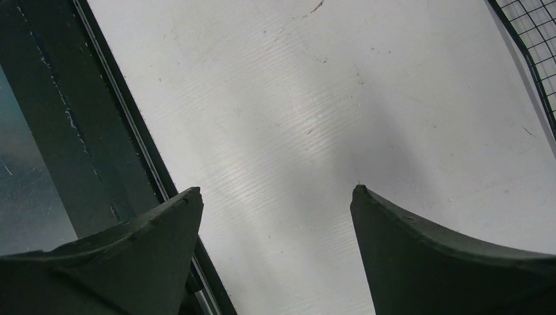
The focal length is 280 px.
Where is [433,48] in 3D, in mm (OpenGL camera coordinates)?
(148, 107, -268)

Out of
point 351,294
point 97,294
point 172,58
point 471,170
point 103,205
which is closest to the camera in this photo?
point 97,294

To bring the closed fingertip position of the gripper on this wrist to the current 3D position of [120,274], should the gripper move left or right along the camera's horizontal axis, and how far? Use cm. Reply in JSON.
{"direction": "left", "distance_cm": 4.0}

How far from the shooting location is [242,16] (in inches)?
11.89

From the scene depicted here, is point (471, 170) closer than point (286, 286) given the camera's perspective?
Yes

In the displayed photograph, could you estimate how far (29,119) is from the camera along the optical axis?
0.366m

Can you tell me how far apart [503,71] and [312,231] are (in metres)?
0.236

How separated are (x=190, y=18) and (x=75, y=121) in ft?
0.643

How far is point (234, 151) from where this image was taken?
1.027ft

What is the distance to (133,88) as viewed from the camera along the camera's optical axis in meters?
0.333

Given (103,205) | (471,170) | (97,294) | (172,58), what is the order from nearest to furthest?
(97,294)
(471,170)
(172,58)
(103,205)

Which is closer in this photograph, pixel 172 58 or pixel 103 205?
pixel 172 58

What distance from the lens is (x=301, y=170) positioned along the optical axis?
0.300 m

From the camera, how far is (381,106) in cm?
28.1

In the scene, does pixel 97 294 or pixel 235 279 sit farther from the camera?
pixel 235 279

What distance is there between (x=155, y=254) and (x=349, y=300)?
0.265 meters

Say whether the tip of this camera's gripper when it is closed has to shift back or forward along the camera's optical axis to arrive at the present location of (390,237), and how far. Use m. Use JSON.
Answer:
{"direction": "back", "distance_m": 0.051}

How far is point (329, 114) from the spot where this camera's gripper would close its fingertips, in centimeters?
16.5

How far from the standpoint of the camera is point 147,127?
0.333m

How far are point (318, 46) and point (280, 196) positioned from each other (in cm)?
16.1

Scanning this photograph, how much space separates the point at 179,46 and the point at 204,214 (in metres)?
0.193

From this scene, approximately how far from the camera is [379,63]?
0.278 meters

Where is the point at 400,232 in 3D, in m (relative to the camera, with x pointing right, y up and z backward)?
(0.039, -0.023, -0.090)

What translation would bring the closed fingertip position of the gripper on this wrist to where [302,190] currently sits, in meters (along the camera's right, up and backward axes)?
(0.027, -0.015, -0.152)

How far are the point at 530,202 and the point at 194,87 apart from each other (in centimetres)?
35.6

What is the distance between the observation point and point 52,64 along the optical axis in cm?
35.4

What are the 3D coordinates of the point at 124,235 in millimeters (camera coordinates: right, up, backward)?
(-45, -22, -83)
